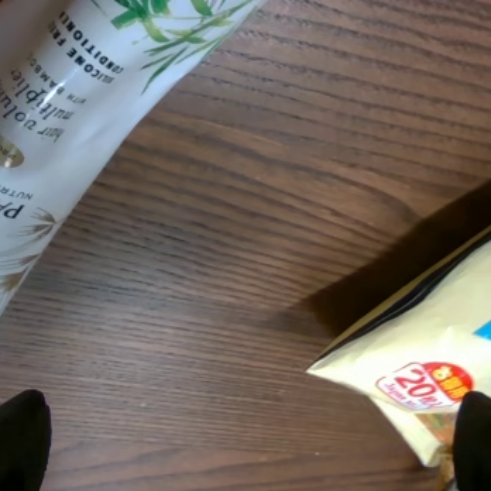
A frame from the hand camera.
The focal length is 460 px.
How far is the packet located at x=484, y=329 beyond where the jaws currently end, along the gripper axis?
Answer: Roughly 8.2 cm
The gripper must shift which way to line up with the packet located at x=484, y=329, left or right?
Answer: Right
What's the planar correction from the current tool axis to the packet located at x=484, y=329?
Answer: Right: 9.7 cm, down: 3.6 cm
